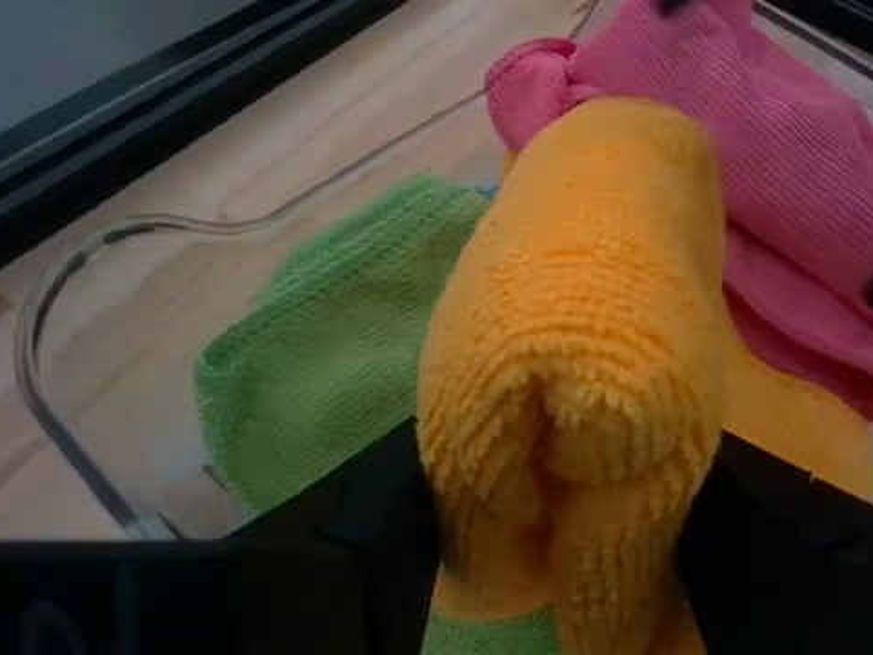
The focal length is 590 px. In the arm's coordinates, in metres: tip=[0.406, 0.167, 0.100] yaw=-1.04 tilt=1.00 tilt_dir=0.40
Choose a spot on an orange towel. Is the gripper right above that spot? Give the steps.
Orange towel: pixel (590, 373)
Spot straight below the gripper: (563, 436)
Error right in the image ≈ -0.009 m, ignoring height (the point only appears right of the landing spot because of the viewpoint)
Error up in the image ≈ -0.013 m, ignoring height (the point only appears above the landing spot because of the viewpoint)
Image right, in the arm's axes = (cos(yaw), sin(yaw)) = (cos(-1.04), sin(-1.04)) = (0.506, -0.862)
Image up, in the arm's axes = (-sin(yaw), cos(yaw)) = (0.862, 0.506)
Move = error right × image right + error up × image up = -0.009 × (0.506, -0.862) + (-0.013) × (0.862, 0.506) = (-0.016, 0.001) m
Goal = tip + move = (0.406, 0.167) + (-0.016, 0.001) = (0.390, 0.168) m
Distance to move = √((-0.016)² + 0.001²) = 0.016 m
Lined up (within 0.02 m)? 0.016 < 0.02, so yes
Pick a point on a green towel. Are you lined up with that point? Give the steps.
Green towel: pixel (308, 370)
Spot straight below the gripper: (563, 436)
Error right in the image ≈ -0.055 m
Error up in the image ≈ 0.031 m
Image right, in the arm's axes = (cos(yaw), sin(yaw)) = (cos(-1.04), sin(-1.04)) = (0.506, -0.862)
Image up, in the arm's axes = (-sin(yaw), cos(yaw)) = (0.862, 0.506)
Move = error right × image right + error up × image up = -0.055 × (0.506, -0.862) + 0.031 × (0.862, 0.506) = (-0.001, 0.063) m
Goal = tip + move = (0.406, 0.167) + (-0.001, 0.063) = (0.405, 0.230) m
Distance to move = √((-0.001)² + 0.063²) = 0.063 m
Lined up (within 0.02 m)? 0.063 ≥ 0.02, so no
